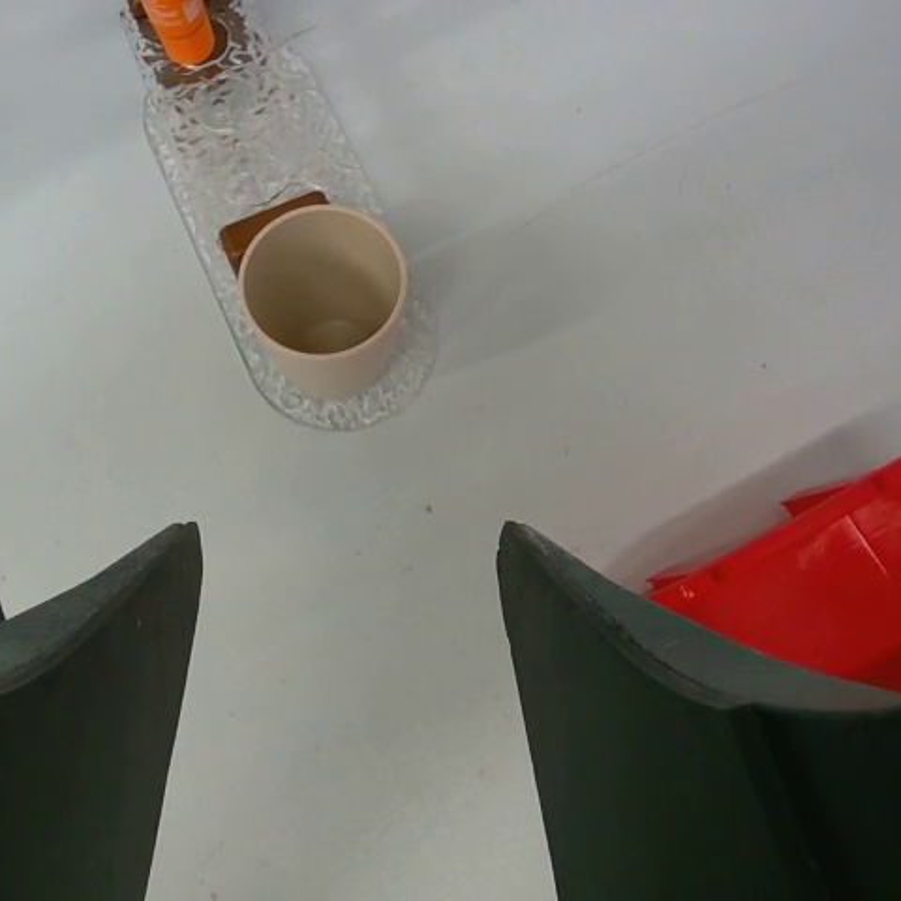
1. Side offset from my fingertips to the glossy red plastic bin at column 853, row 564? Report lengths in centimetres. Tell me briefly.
Around 27.8 cm right.
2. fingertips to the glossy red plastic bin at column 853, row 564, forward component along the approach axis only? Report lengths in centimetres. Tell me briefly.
Still 12.6 cm.
